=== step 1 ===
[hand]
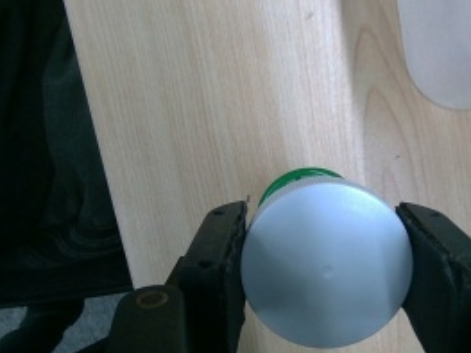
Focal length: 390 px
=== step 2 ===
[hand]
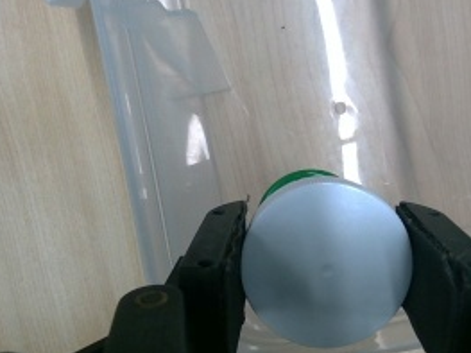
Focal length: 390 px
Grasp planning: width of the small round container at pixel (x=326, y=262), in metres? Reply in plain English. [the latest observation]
0.038 m wide.

